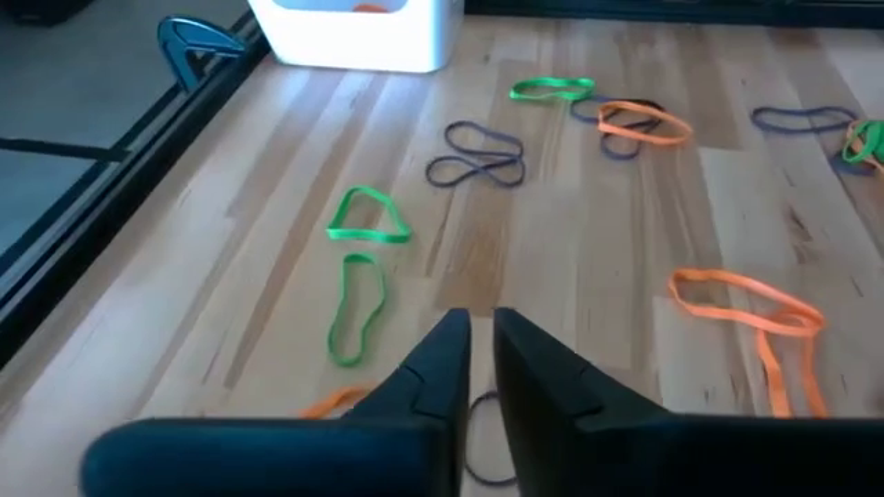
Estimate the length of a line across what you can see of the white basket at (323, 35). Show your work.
Physical span ≈ 17.9 cm
Edge pixels: (267, 36), (456, 36)
Apparent span = 456 - 267 = 189 px
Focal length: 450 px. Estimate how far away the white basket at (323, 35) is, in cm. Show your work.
Depth = focal length · physical span / apparent span = 450 · 17.9 / 189 = 42.6 cm
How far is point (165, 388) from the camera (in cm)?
24.2
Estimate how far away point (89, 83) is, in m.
2.111
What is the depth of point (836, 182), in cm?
30.8
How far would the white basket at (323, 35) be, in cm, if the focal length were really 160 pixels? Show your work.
Depth = focal length · physical span / apparent span = 160 · 17.9 / 189 = 15.2 cm
